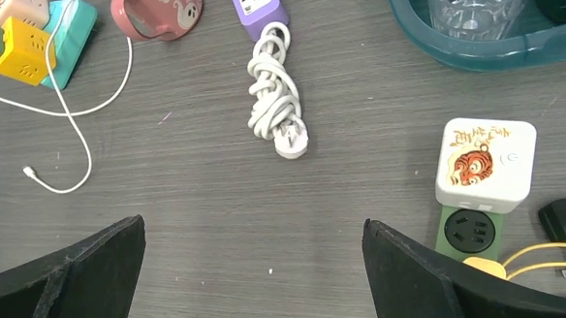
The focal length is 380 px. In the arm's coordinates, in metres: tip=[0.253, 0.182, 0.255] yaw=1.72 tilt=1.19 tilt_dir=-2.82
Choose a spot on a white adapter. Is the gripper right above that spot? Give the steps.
White adapter: pixel (485, 170)
Where the gripper would land: (357, 267)
Offset right in the picture: about 0.104 m
Offset up in the picture: about 0.056 m
Picture right, in the arm's axes = (cos(yaw), sin(yaw)) = (cos(1.72), sin(1.72)) = (-0.149, 0.989)
Picture up, in the arm's axes = (-sin(yaw), cos(yaw)) = (-0.989, -0.149)
Move = offset right * picture right + offset up * picture up = 0.104 * (-0.149, 0.989) + 0.056 * (-0.989, -0.149) = (-0.071, 0.095) m
Goal = tip + move = (0.253, 0.182) + (-0.071, 0.095) = (0.182, 0.277) m
Length of the move = sqrt((-0.071)^2 + 0.095^2) = 0.119 m
Lined up (within 0.02 m)? 0.119 >= 0.02, so no
